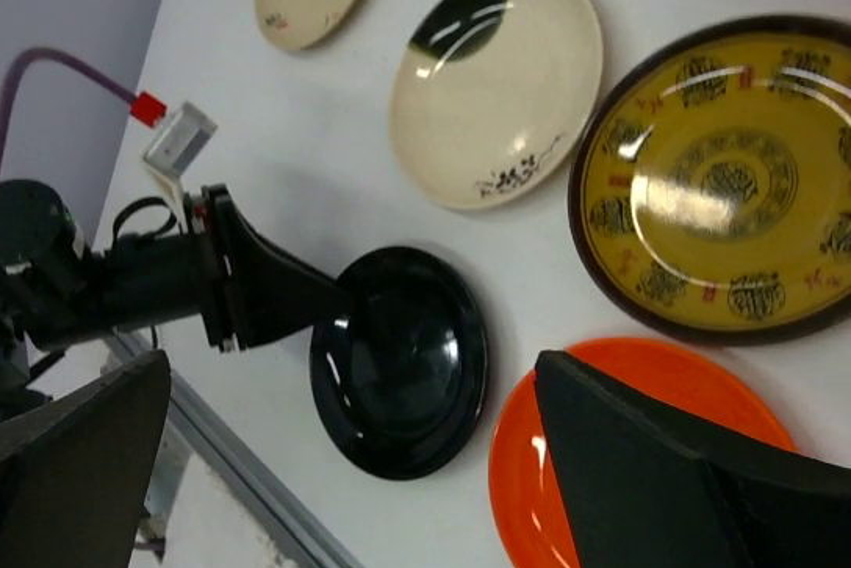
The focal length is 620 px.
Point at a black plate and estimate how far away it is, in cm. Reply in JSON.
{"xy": [402, 362], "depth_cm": 40.2}
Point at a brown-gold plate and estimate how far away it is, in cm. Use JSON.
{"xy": [718, 177], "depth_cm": 28.7}
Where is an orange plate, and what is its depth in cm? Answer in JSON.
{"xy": [534, 498], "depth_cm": 32.7}
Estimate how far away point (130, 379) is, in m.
0.124
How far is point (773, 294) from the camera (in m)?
0.264
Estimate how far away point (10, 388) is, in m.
0.369
